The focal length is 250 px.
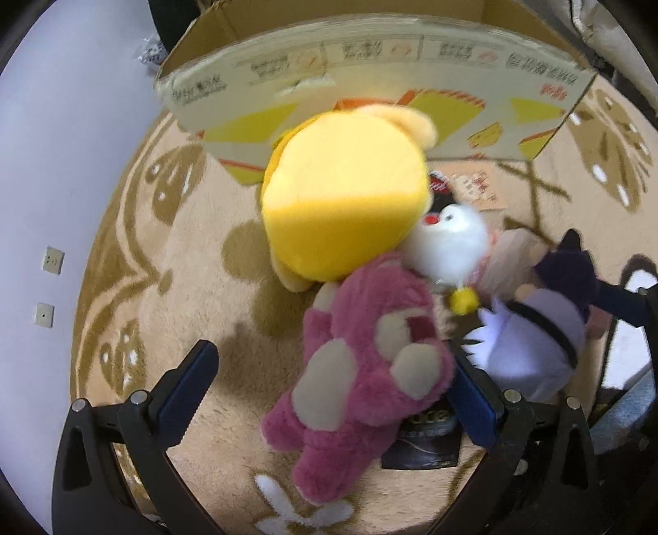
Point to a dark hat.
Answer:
(567,273)

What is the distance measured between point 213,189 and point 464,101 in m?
0.189

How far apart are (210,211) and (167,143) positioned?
15.4 centimetres

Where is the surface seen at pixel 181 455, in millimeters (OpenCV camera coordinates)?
(-115, 149, 137)

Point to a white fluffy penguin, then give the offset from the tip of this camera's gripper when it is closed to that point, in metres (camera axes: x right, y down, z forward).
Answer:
(448, 243), offset (0.061, -0.047, -0.016)

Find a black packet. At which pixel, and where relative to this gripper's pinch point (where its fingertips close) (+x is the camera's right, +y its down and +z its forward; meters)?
(424, 445), offset (0.053, 0.059, -0.027)

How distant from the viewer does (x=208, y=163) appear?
0.644 feet

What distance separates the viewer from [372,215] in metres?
0.104

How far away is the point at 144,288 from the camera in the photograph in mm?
190

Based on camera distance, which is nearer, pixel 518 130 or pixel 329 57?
pixel 329 57

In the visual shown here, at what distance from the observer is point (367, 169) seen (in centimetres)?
10.1

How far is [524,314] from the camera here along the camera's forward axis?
0.297 ft

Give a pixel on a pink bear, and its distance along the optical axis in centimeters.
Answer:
(366, 371), 9.0 centimeters

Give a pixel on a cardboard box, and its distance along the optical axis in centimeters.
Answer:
(370, 62), 8.2 centimeters

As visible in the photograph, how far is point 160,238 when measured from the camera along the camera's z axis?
0.197 m

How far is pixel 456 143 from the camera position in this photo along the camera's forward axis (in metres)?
0.140

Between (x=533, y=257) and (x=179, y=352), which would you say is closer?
(x=533, y=257)

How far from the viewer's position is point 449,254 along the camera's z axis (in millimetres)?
116

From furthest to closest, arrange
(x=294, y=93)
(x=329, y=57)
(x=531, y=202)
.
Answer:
1. (x=531, y=202)
2. (x=294, y=93)
3. (x=329, y=57)

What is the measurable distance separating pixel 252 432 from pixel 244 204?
0.519 feet

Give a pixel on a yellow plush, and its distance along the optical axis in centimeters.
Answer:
[346,206], 10.6 centimeters

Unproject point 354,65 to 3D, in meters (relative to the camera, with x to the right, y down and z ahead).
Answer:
(0.013, -0.089, 0.084)

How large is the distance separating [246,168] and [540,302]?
190 mm
